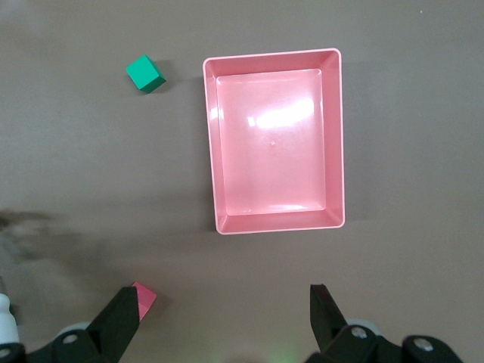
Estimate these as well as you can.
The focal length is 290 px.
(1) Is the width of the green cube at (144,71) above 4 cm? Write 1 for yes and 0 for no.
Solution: 1
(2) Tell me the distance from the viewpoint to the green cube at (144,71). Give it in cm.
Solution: 56.0 cm
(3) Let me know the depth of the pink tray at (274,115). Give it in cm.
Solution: 61.0 cm
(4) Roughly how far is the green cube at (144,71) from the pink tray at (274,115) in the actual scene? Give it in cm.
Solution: 27.2 cm
